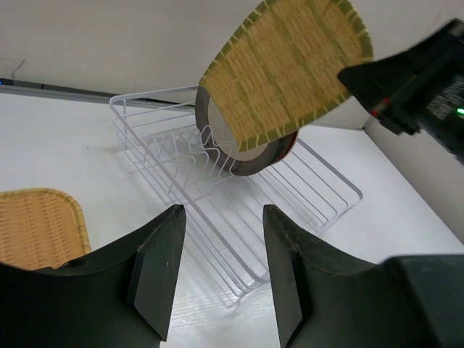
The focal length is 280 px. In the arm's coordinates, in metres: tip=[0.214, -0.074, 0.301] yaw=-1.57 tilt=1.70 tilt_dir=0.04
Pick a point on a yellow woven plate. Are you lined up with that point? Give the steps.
Yellow woven plate: pixel (271, 81)
Going straight down, the gripper lands: below the image
Offset right in the image ≈ 0.070 m
Offset up in the image ≈ 0.264 m
Image right, in the arm's axes = (cos(yaw), sin(yaw)) = (cos(-1.57), sin(-1.57)) = (0.001, -1.000)
Image up, in the arm's axes = (-sin(yaw), cos(yaw)) = (1.000, 0.001)
Move = offset right · image right + offset up · image up = 0.070 · (0.001, -1.000) + 0.264 · (1.000, 0.001) = (0.264, -0.070) m
Goal = tip + move = (0.214, -0.074) + (0.264, -0.070) = (0.478, -0.144) m
Distance to move = √(0.264² + (-0.070)²) = 0.273 m
Lined up (within 0.02 m)? 0.273 ≥ 0.02, so no
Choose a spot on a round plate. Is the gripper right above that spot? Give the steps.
Round plate: pixel (249, 162)
Going straight down, the gripper lands: below the image
Offset right in the image ≈ 0.111 m
Offset up in the image ≈ 0.333 m
Image right, in the arm's axes = (cos(yaw), sin(yaw)) = (cos(-1.57), sin(-1.57)) = (0.001, -1.000)
Image up, in the arm's axes = (-sin(yaw), cos(yaw)) = (1.000, 0.001)
Move = offset right · image right + offset up · image up = 0.111 · (0.001, -1.000) + 0.333 · (1.000, 0.001) = (0.333, -0.111) m
Goal = tip + move = (0.214, -0.074) + (0.333, -0.111) = (0.547, -0.185) m
Distance to move = √(0.333² + (-0.111)²) = 0.351 m
Lined up (within 0.02 m)? 0.351 ≥ 0.02, so no
